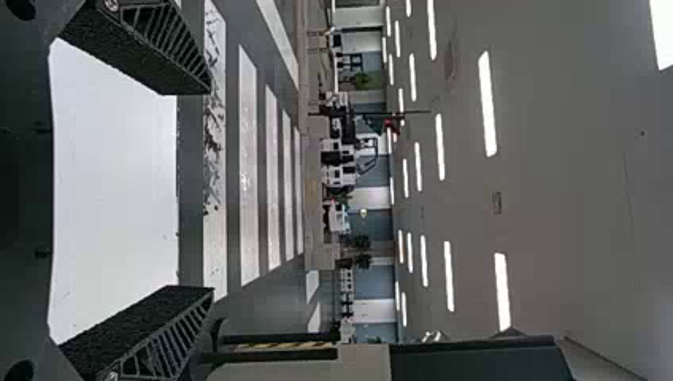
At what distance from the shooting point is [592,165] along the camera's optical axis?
2378 millimetres

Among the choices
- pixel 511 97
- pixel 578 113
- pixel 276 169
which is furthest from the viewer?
pixel 276 169

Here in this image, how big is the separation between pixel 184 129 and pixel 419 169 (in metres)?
7.155

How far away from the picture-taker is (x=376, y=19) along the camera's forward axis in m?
11.676

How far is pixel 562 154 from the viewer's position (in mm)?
2721

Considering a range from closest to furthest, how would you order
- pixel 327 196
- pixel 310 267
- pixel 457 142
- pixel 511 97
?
1. pixel 511 97
2. pixel 457 142
3. pixel 310 267
4. pixel 327 196

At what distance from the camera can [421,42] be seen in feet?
25.284

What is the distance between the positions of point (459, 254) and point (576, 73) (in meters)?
3.613

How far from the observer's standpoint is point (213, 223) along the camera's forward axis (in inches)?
99.00

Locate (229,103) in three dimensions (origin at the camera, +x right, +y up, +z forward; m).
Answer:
(-0.952, 0.720, 2.909)

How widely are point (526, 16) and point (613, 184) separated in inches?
74.54

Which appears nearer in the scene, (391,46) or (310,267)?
(310,267)

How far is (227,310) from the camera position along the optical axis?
8.855 feet

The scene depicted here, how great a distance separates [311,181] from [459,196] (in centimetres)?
308.3

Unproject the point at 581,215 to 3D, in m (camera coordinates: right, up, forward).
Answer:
(1.762, -0.192, 2.513)

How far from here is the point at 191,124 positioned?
2222 millimetres

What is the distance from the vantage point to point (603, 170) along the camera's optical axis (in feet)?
7.466

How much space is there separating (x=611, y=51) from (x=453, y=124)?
354.5 centimetres

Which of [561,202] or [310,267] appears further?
[310,267]

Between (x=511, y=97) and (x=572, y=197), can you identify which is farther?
(x=511, y=97)

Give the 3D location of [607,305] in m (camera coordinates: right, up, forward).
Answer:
(1.777, -0.783, 2.290)

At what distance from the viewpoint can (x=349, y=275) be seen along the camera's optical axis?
13787mm

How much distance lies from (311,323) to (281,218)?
3.377 meters
